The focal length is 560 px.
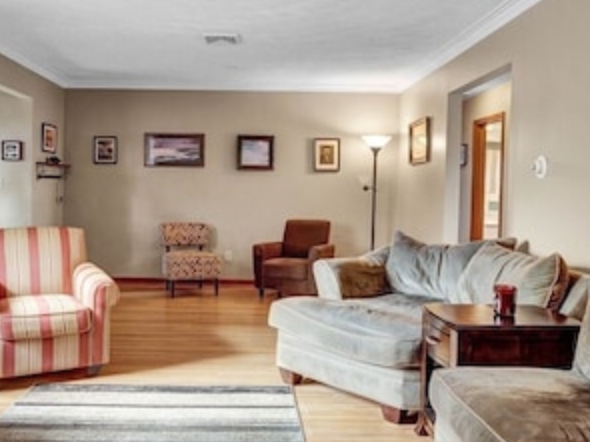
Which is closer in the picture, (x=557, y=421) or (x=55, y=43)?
(x=557, y=421)

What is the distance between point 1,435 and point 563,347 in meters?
2.47

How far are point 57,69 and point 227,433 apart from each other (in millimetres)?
4409

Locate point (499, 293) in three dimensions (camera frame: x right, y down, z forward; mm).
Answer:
(862, 304, 2506)

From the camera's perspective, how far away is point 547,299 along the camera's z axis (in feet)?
8.89

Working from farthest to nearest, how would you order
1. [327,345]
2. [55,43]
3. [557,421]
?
[55,43] > [327,345] > [557,421]

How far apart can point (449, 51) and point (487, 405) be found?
11.3 ft

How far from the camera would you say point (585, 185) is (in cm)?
288

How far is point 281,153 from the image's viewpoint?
653cm

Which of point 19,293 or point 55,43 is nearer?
point 19,293

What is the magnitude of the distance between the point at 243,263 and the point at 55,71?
2.94m

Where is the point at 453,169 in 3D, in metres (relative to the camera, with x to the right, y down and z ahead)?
(1.32, -0.45, 4.90)

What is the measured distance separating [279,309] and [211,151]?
11.3 feet

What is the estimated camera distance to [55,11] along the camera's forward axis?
3624 mm

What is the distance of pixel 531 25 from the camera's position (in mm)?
3382

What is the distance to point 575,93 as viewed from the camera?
9.65ft

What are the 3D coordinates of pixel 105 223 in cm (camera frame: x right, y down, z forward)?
(-224, 2, 642)

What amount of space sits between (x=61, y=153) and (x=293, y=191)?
8.89 ft

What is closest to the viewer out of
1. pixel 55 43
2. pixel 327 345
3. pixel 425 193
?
pixel 327 345

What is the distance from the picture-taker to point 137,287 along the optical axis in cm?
625

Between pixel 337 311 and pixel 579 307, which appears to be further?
pixel 337 311

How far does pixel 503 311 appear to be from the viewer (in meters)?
2.50

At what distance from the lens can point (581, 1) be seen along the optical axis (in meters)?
2.89
